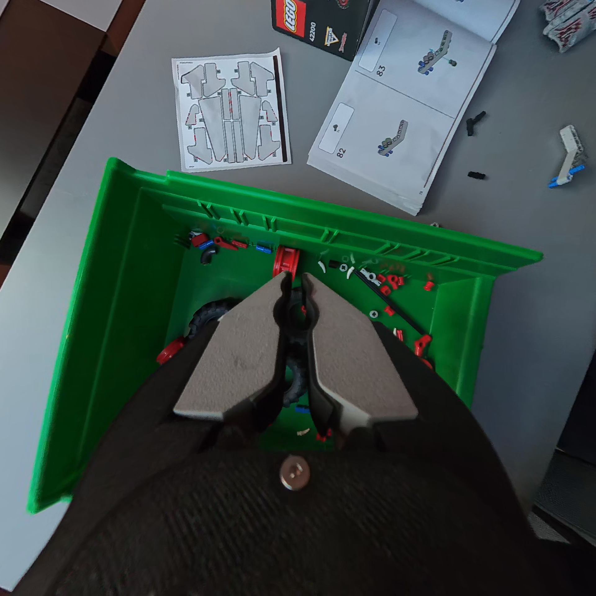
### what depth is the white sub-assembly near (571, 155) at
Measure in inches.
10.4 in.

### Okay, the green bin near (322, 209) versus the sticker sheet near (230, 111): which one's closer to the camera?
The green bin.

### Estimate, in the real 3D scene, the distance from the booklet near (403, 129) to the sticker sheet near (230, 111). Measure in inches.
7.0 in.

